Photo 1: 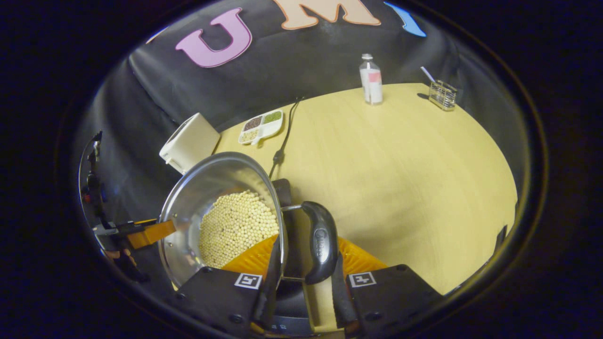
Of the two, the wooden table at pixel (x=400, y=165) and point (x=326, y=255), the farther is the wooden table at pixel (x=400, y=165).
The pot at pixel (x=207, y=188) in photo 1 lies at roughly 223 millimeters from the camera.
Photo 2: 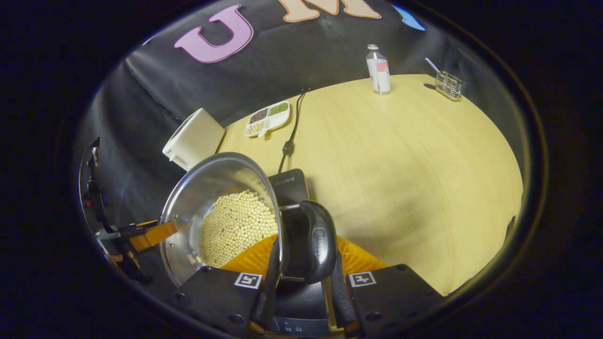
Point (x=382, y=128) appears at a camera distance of 289 millimeters.
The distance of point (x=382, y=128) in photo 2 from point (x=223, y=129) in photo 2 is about 551 millimeters.
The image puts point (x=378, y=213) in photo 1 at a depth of 216 millimeters.
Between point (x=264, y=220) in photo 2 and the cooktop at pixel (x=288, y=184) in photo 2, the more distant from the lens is the cooktop at pixel (x=288, y=184) in photo 2.
